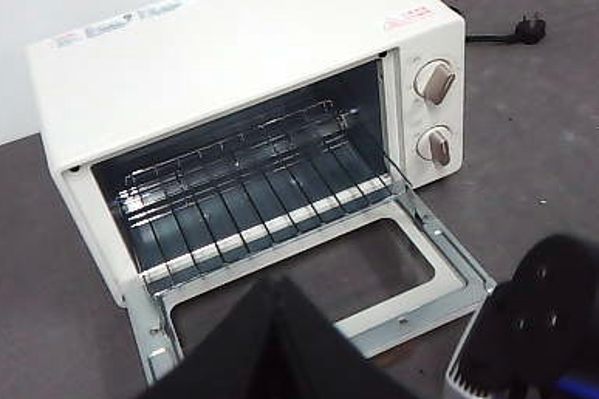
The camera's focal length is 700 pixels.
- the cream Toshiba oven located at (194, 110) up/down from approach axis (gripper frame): down: 0.088 meters
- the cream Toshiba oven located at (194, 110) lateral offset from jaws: left: 0.065 meters
